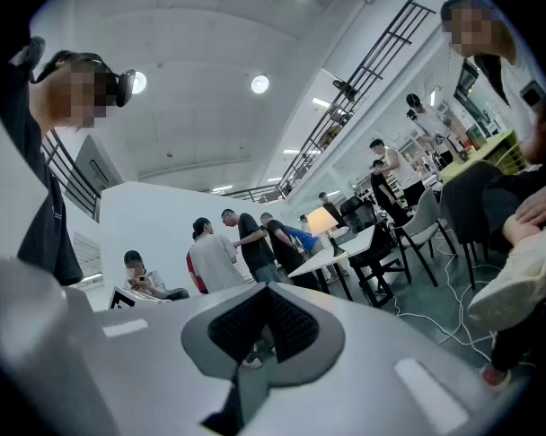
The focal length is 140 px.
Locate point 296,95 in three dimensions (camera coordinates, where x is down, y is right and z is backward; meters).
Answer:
(-4.316, 0.847, -3.744)

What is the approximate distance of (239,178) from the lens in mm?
6983

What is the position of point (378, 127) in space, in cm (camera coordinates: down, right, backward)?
(-224.5, 264.3, -248.6)

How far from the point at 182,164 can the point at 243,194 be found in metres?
3.002

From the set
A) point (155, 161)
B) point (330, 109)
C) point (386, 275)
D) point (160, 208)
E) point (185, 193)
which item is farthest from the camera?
point (155, 161)

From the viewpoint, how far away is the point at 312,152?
427.1 cm

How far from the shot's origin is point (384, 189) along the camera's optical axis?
1.824 meters

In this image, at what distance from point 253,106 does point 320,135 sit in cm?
251.6

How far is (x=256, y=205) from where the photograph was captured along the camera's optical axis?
3.272 m

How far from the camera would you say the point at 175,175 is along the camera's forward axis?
508.2cm

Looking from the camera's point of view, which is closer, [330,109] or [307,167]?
[330,109]

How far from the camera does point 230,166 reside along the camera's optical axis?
6044mm

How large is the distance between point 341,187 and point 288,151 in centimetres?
393.4

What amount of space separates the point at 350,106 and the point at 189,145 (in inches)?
218.39

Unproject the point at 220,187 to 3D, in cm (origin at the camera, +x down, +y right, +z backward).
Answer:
(-169.5, -287.6, -702.4)

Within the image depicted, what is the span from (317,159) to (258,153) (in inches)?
122.27

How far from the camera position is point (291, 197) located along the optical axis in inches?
204.26

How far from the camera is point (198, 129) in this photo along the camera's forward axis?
393.1 cm

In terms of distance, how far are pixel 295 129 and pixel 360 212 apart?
16.787ft

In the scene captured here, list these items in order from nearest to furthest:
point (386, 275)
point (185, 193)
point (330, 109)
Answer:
point (386, 275), point (185, 193), point (330, 109)

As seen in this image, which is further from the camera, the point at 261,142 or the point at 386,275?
the point at 261,142

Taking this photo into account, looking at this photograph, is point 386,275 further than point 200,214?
No

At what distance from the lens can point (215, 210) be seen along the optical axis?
8.719 feet
